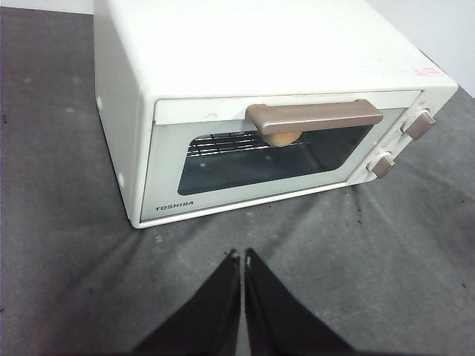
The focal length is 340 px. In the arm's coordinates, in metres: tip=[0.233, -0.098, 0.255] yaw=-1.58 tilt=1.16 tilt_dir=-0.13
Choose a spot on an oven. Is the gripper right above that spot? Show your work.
Oven: pixel (274, 112)
Spot straight below the gripper: below the image
Offset right in the image ≈ 0.035 m
Offset up in the image ≈ 0.153 m
Image right, in the arm's axes = (cos(yaw), sin(yaw)) = (cos(-1.58), sin(-1.58)) = (-0.009, -1.000)
Image up, in the arm's axes = (-sin(yaw), cos(yaw)) = (1.000, -0.009)
Move = offset right × image right + offset up × image up = 0.035 × (-0.009, -1.000) + 0.153 × (1.000, -0.009) = (0.153, -0.036) m
Goal = tip + move = (0.233, -0.098) + (0.153, -0.036) = (0.386, -0.134) m
Length of the move = √(0.153² + (-0.036)²) = 0.157 m
Lined up (within 0.02 m)? 0.157 ≥ 0.02, so no
